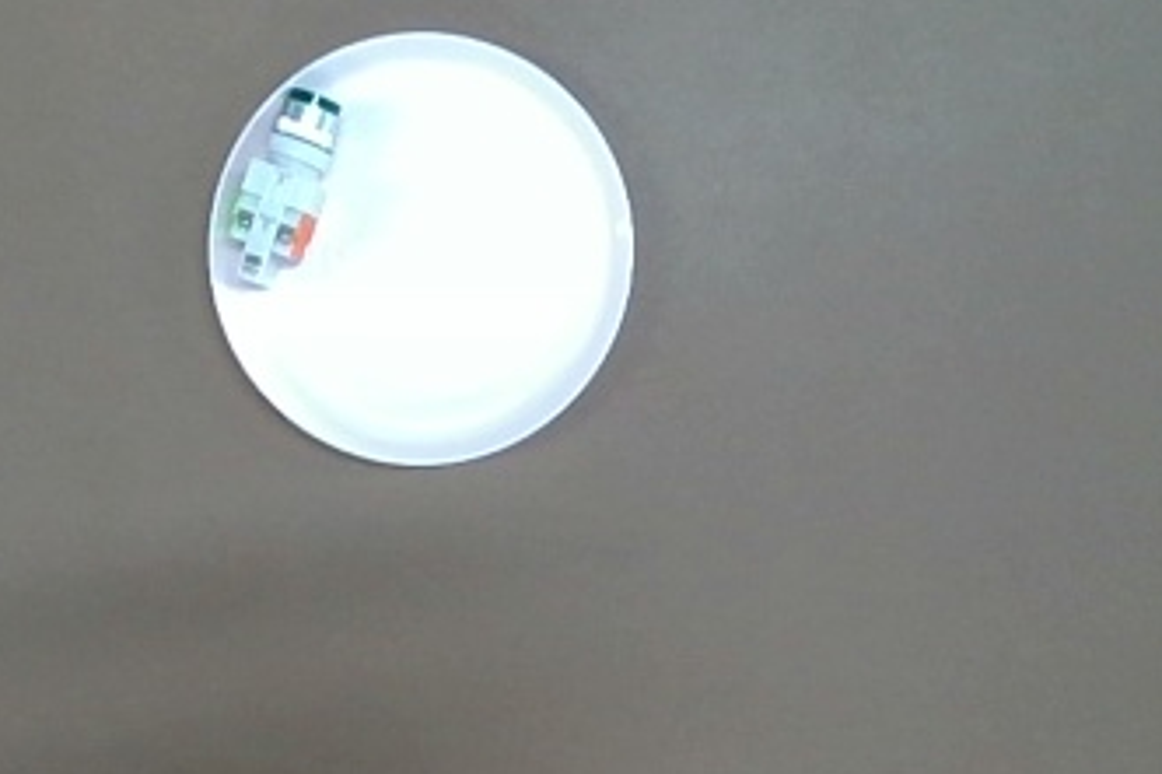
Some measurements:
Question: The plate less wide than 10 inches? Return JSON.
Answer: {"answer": true}

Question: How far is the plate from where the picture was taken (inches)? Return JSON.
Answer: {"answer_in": 23.9}

